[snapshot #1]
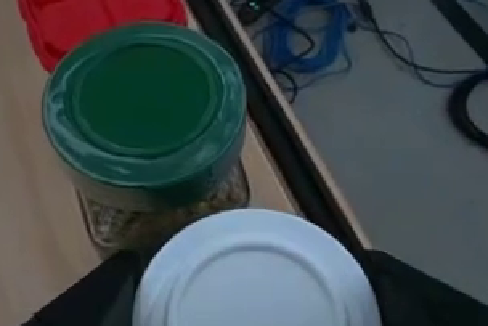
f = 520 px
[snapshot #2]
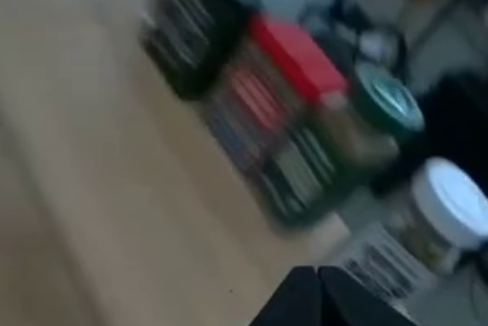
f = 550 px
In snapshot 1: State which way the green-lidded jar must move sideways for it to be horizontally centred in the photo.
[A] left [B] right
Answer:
B
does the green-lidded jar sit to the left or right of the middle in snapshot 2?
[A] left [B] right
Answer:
B
